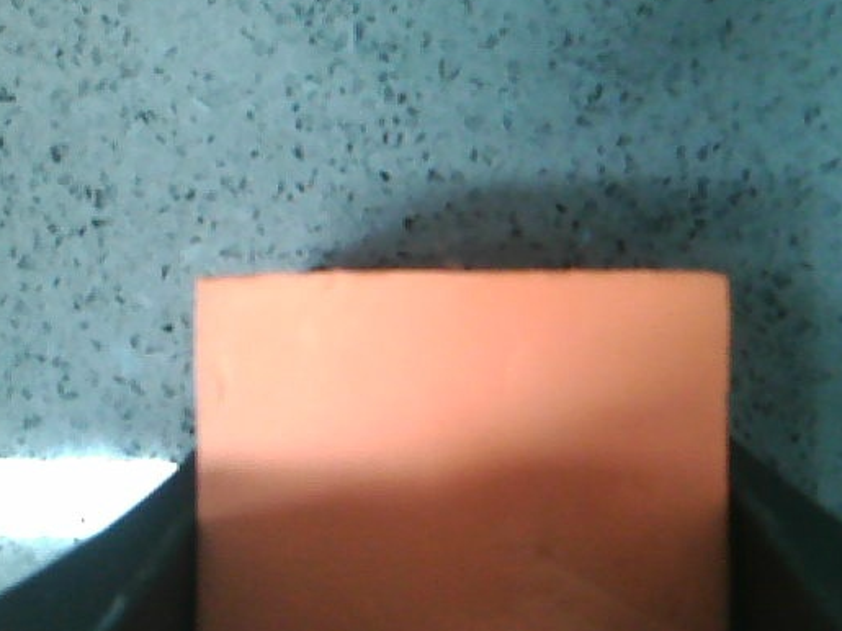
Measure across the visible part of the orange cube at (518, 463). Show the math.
True span ≈ 5.7 cm
Endpoints: (197, 463), (728, 463)
Apparent span = 728 − 197 = 531 px
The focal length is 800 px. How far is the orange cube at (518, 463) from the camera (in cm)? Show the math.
Distance = focal length × true span ÷ apparent span = 800 × 5.7 ÷ 531 = 8.6 cm
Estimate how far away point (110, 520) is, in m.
0.146
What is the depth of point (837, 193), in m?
0.152
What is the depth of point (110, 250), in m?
0.148
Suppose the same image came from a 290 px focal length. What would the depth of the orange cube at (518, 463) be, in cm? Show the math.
Distance = focal length × true span ÷ apparent span = 290 × 5.7 ÷ 531 = 3.1 cm
